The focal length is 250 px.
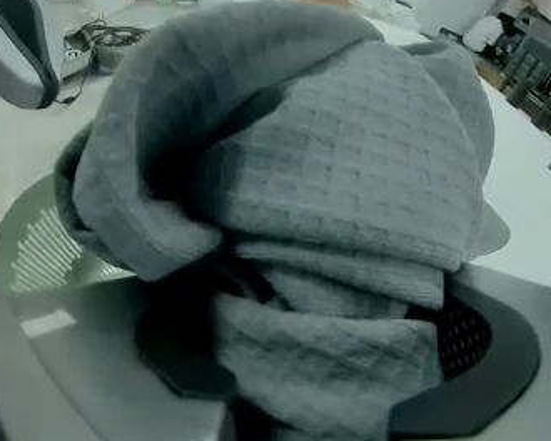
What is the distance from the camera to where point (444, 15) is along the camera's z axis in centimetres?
216.9

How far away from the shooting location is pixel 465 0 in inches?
76.87

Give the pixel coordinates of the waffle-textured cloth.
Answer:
(289,164)

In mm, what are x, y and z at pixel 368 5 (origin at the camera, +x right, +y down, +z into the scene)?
(790, -1937, 1639)

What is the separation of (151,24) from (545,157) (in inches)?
87.84

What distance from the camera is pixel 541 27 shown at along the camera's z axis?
1.191m

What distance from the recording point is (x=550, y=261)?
21.4 cm

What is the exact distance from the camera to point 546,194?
0.999 ft

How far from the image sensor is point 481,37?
6.633ft

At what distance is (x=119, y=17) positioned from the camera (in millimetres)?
1382

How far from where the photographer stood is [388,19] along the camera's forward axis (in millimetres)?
1713

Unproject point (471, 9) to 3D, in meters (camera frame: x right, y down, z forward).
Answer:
(2.845, -2.942, 2.070)
